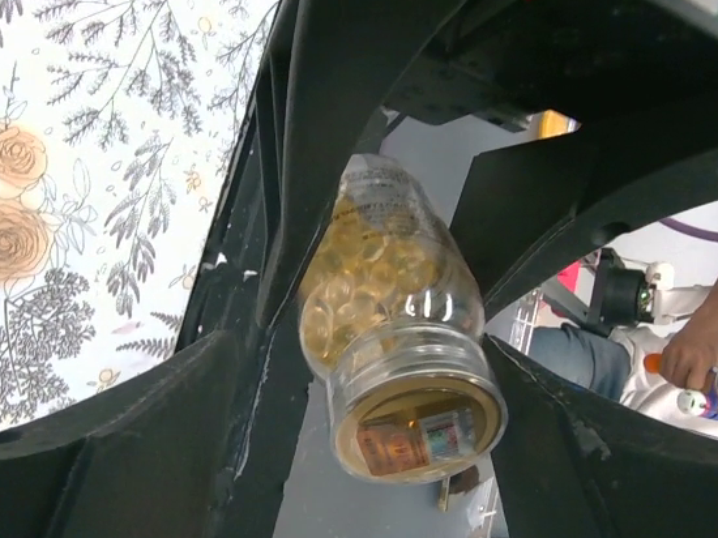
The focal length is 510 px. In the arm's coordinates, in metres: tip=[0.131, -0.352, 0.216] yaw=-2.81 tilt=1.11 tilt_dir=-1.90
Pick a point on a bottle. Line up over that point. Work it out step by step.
Bottle: at (390, 304)
Spot straight below the gripper: (75, 293)
Offset right in the image ≈ -0.015 m, after correcting for the viewing angle (in raw pixels, the point is right of the landing spot)
Offset up in the image ≈ 0.016 m, after correcting for the viewing angle (in raw pixels, the point is below the landing spot)
Image right, in the arm's axes = (cos(yaw), sin(yaw)) = (cos(-2.81), sin(-2.81)) = (-0.946, -0.326)
Image up, in the arm's axes = (-sin(yaw), cos(yaw)) = (0.326, -0.946)
Move = offset right × image right + offset up × image up = -0.015 × (-0.946, -0.326) + 0.016 × (0.326, -0.946) = (0.019, -0.010) m
Target = tip + move = (0.131, -0.352) + (0.019, -0.010) = (0.150, -0.362) m
Distance to move = √(0.019² + (-0.010)²) = 0.021 m
Lined up before moving (within 0.02 m)? 0.021 ≥ 0.02, so no
